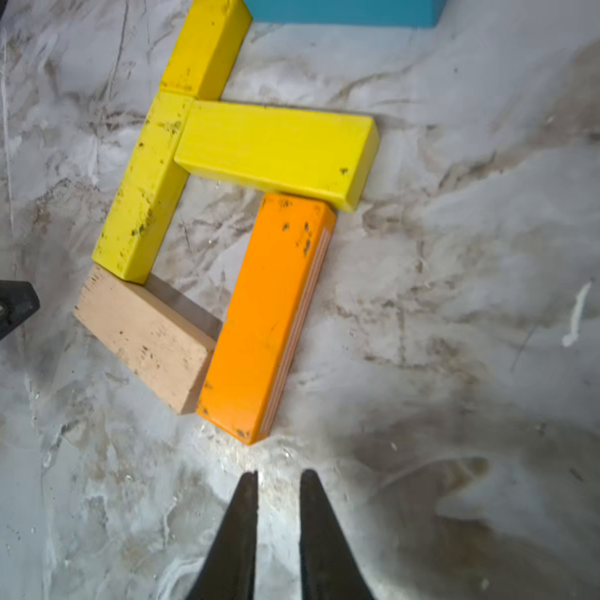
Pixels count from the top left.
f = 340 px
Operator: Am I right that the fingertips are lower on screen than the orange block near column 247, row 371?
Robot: yes
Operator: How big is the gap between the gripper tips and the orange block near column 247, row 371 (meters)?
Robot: approximately 0.041 m
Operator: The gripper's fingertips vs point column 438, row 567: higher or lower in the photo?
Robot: higher
